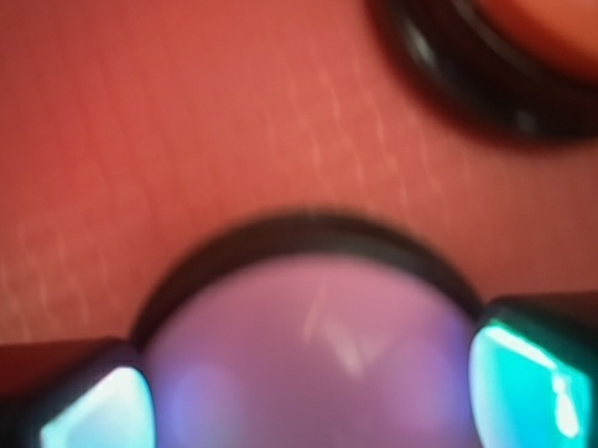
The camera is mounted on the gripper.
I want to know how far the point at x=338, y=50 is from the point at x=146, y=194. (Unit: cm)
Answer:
5.3
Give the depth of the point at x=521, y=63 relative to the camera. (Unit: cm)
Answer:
6.9
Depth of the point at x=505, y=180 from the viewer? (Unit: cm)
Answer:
9.2
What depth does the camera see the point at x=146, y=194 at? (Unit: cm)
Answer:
9.0
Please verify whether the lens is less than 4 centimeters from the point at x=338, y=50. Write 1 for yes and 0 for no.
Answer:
0
